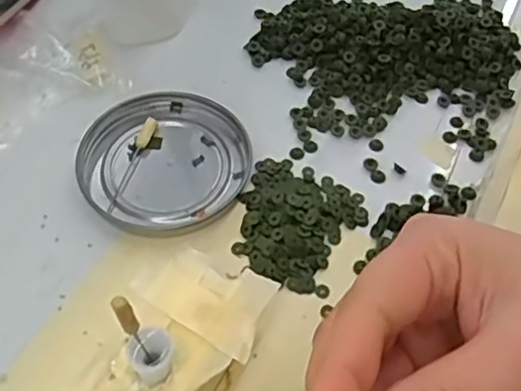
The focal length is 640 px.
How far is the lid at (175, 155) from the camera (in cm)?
30.4
